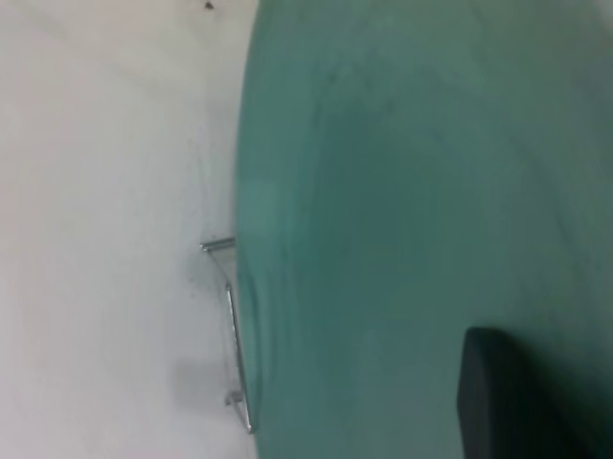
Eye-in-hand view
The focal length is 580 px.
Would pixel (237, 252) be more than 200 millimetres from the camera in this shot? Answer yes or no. Yes
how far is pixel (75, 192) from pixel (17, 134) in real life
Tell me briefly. Approximately 41 millimetres.
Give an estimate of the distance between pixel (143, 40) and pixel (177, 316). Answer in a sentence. They're about 150 millimetres apart.
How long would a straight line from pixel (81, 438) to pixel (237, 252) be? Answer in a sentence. The distance is about 125 millimetres.
